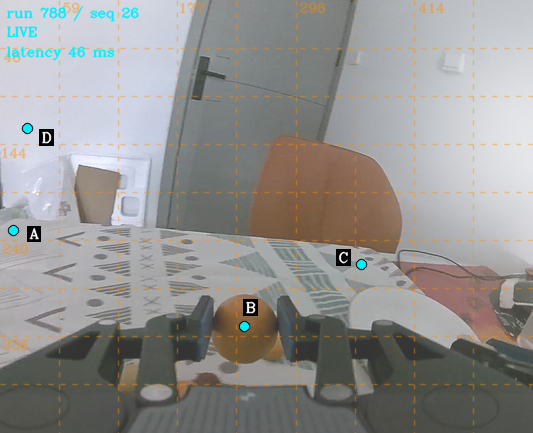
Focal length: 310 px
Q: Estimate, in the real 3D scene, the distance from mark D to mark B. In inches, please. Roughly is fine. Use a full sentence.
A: The Euclidean distance from mark D to mark B measures 70 inches.
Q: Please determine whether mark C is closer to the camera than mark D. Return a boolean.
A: true
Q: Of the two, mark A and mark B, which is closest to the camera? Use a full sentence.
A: Of mark A and mark B, the shallower in depth is mark B.
